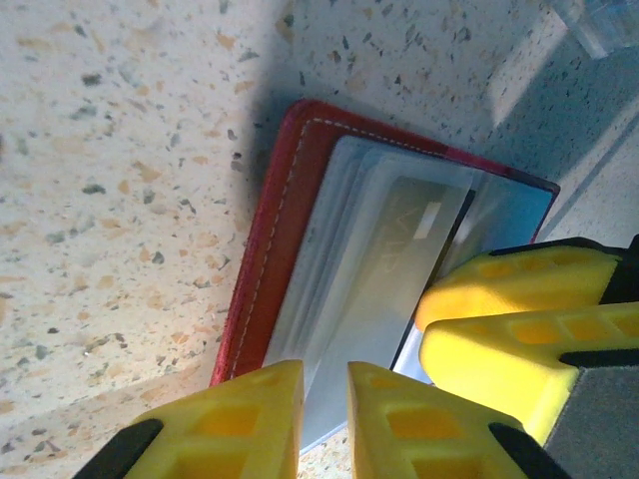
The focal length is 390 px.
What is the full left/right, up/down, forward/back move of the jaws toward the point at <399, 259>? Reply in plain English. It needs 0.022 meters to the right, 0.015 meters up and 0.033 meters forward.
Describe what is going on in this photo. Yellow gripper fingers are reaching in around a reddish-brown holder with clear plastic sleeves, which lies on a pale speckled surface. Part of a clear object shows in the top right corner, and shadows fall across the surface.
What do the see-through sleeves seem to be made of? They seem to be made of clear plastic.
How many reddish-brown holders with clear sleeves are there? There is one.
